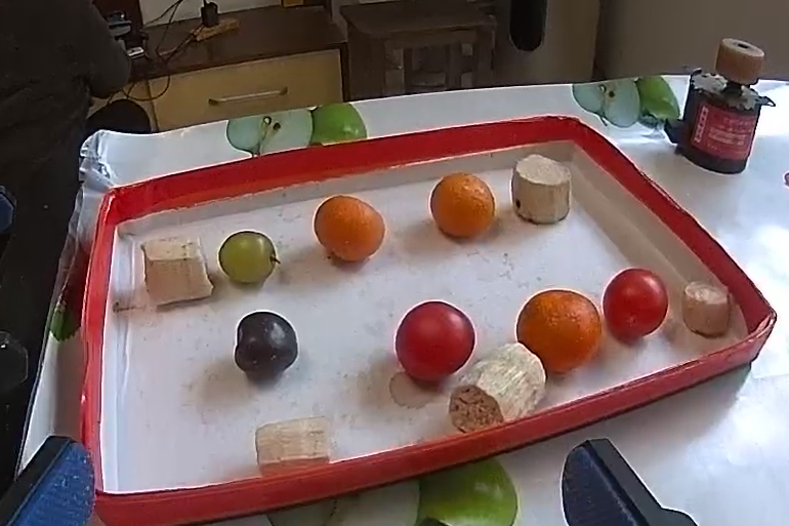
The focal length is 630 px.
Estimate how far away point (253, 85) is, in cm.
182.0
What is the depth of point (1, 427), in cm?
23.2
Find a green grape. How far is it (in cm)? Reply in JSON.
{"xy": [246, 257], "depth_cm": 30.5}
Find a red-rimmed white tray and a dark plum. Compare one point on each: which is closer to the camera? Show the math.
Red-rimmed white tray: pixel (411, 463), depth ≈ 21.1 cm
Dark plum: pixel (265, 342), depth ≈ 25.8 cm
Depths: 21.1 < 25.8
Closer to the camera: red-rimmed white tray
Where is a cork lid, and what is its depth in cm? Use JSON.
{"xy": [741, 62], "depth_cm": 33.8}
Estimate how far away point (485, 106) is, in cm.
42.7
